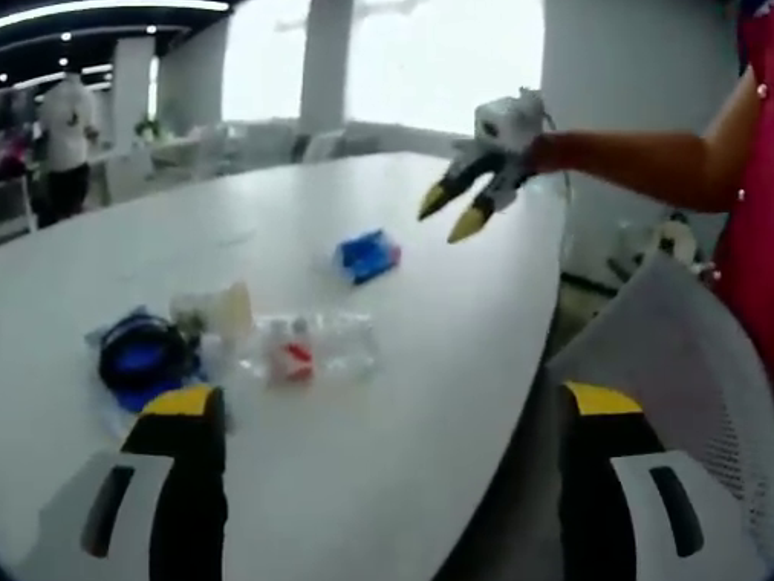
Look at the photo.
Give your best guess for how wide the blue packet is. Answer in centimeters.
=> 7.6cm
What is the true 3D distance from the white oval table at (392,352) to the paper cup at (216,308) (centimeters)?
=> 19.8cm
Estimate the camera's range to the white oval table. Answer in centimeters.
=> 35.2cm
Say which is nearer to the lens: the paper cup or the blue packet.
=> The paper cup
